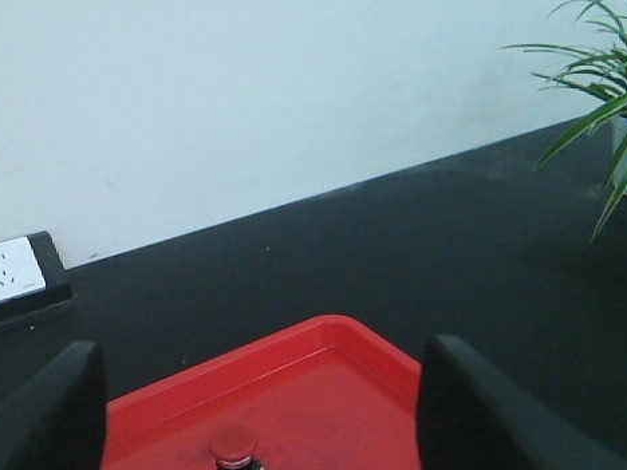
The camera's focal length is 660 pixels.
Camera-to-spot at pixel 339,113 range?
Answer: approx. 113 centimetres
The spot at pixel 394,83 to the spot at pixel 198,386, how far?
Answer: approx. 72 centimetres
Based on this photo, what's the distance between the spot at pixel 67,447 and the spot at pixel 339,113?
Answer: approx. 107 centimetres
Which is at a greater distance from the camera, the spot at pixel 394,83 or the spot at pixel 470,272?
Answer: the spot at pixel 394,83
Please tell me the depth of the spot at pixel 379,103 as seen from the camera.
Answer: approx. 118 centimetres
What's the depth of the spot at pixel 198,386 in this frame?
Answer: approx. 66 centimetres
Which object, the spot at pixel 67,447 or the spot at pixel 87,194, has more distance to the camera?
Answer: the spot at pixel 87,194
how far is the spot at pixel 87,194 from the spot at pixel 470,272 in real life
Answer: approx. 54 centimetres
